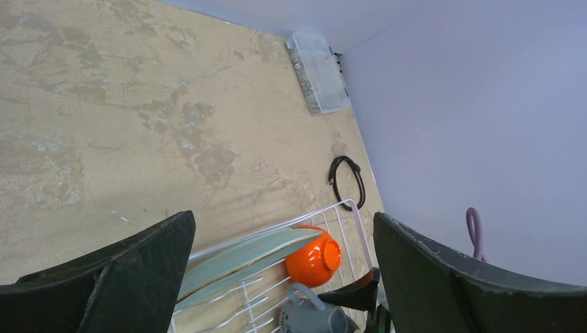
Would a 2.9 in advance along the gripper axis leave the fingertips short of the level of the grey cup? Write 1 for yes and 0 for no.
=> 0
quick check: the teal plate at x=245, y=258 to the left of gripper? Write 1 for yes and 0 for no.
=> 1
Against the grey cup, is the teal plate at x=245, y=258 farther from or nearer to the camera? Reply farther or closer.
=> closer
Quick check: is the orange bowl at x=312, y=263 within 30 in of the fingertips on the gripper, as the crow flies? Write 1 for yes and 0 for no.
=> 1
